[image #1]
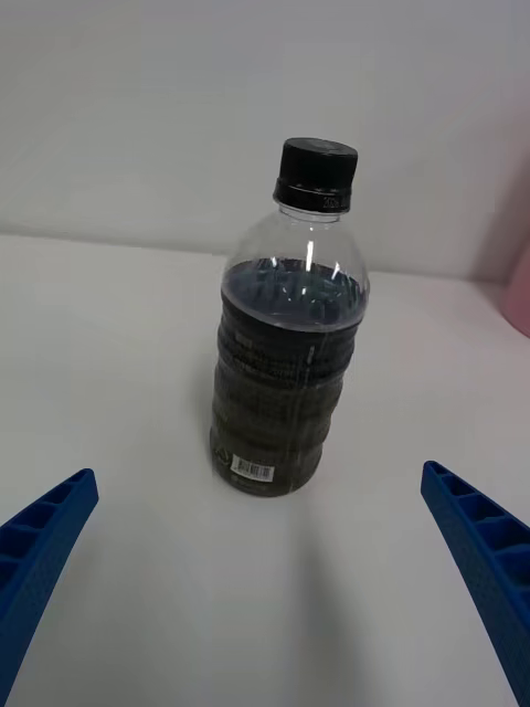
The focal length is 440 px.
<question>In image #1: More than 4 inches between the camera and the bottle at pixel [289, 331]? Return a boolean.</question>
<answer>True</answer>
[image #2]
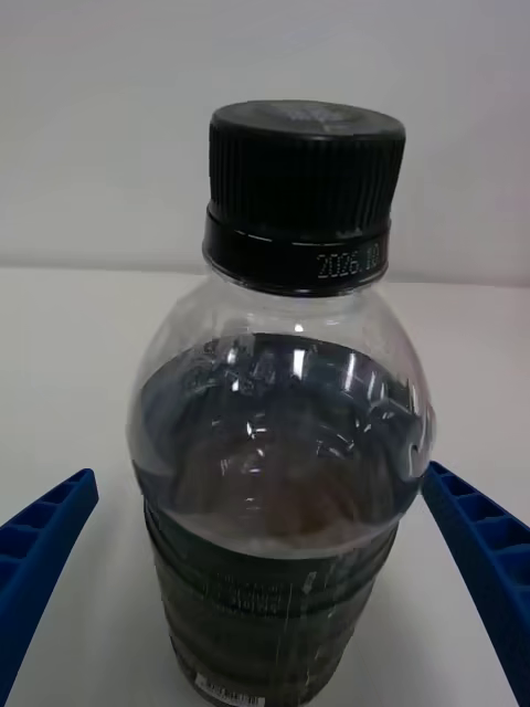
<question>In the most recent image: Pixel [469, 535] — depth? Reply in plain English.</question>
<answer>4.4 inches.</answer>
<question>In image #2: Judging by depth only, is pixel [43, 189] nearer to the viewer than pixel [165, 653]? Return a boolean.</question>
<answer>False</answer>
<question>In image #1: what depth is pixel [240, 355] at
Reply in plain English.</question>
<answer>Roughly 7.8 inches from the viewpoint.</answer>
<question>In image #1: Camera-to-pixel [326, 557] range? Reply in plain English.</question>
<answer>Approximately 8.5 inches.</answer>
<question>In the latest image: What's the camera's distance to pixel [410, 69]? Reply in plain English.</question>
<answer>The depth is 12.1 inches.</answer>
